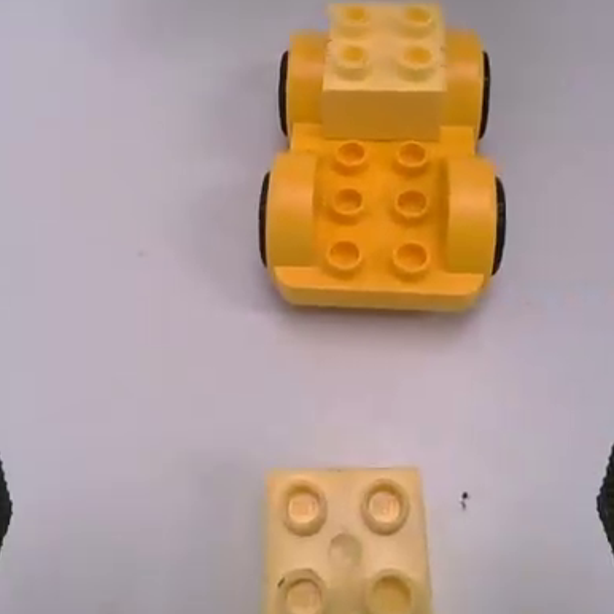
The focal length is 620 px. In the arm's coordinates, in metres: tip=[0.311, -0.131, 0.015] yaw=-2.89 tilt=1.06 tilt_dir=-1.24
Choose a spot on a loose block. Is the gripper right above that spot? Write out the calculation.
Loose block: at (347, 546)
Spot straight below the gripper: (329, 519)
Gap right in the picture ≈ 0.003 m
Gap up in the picture ≈ -0.005 m
Picture right, in the arm's axes = (cos(yaw), sin(yaw)) = (cos(-2.89), sin(-2.89)) = (-0.969, -0.249)
Picture up, in the arm's axes = (-sin(yaw), cos(yaw)) = (0.249, -0.969)
Move = gap right * picture right + gap up * picture up = 0.003 * (-0.969, -0.249) + (-0.005) * (0.249, -0.969) = (-0.004, 0.004) m
Target = tip + move = (0.311, -0.131) + (-0.004, 0.004) = (0.307, -0.127) m
Distance to move = sqrt((-0.004)^2 + 0.004^2) = 0.006 m
Lined up (within 0.02 m)? 0.006 < 0.02, so yes
